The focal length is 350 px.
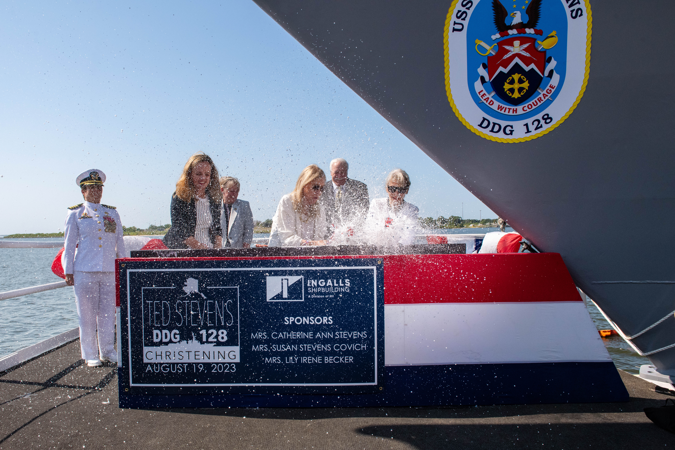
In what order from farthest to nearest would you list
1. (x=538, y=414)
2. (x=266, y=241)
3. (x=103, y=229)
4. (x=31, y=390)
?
(x=266, y=241)
(x=103, y=229)
(x=31, y=390)
(x=538, y=414)

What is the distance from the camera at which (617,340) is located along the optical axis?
16.5ft

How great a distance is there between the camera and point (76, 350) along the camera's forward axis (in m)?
3.26

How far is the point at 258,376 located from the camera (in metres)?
2.02

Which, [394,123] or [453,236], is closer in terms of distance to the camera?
[394,123]

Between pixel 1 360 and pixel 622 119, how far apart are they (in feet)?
15.3

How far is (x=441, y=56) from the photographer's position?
2.15 m

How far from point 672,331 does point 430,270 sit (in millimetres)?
1550

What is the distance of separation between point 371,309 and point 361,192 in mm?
1495

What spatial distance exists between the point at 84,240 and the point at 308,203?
2.08m

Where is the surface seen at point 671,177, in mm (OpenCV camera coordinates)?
(1961, -277, 2057)

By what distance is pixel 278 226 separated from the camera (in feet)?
9.18

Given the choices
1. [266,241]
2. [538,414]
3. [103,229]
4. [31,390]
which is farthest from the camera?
[266,241]

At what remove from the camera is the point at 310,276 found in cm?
204

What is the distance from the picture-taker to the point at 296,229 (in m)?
2.84

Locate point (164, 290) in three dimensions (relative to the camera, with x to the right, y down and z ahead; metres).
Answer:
(-1.01, 0.38, 2.04)

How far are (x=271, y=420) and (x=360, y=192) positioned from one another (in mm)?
2051

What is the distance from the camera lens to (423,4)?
210 centimetres

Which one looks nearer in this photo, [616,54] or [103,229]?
[616,54]

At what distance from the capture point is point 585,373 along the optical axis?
2.04m

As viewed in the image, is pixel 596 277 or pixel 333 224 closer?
pixel 596 277

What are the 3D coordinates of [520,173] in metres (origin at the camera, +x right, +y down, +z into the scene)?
(1.14, -0.32, 2.18)

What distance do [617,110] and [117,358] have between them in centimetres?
378
